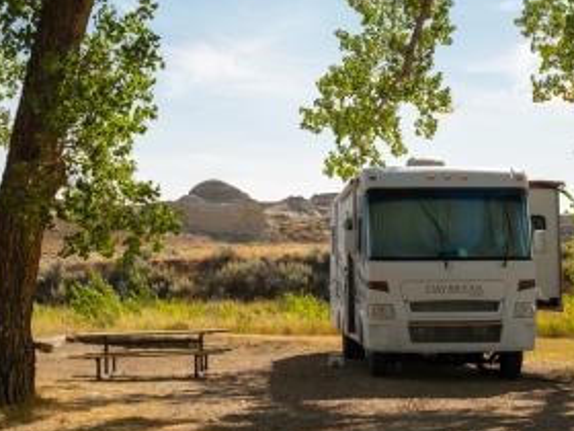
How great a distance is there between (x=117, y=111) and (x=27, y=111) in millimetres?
1612

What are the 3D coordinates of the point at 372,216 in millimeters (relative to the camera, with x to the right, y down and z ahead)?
(1244, 13, 18100)

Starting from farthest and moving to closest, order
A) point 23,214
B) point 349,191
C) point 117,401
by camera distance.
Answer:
1. point 349,191
2. point 117,401
3. point 23,214

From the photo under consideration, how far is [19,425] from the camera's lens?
12.6 meters

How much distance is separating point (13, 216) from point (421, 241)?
6720mm

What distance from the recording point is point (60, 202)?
13.1m

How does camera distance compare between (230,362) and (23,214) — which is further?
(230,362)

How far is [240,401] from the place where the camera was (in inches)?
608

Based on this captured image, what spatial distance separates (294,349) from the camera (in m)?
25.1

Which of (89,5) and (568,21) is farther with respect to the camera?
(568,21)

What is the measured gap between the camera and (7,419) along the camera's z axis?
13003 millimetres

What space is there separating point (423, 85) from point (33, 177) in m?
11.7

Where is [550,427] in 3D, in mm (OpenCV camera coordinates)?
(2609, 2098, 12355)

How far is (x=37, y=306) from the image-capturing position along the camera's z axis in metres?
40.0

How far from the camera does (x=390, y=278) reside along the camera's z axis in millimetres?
17874

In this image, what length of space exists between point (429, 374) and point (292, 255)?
131ft

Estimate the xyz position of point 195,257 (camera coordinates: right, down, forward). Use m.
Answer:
(-4.82, 2.21, 65.40)

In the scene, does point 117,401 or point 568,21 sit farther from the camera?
point 568,21

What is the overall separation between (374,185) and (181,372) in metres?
5.35

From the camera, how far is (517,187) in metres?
18.2

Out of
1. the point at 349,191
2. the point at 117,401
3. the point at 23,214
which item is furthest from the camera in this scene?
the point at 349,191

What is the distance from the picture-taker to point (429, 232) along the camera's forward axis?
18.1m

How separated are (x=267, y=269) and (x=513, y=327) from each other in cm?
3747
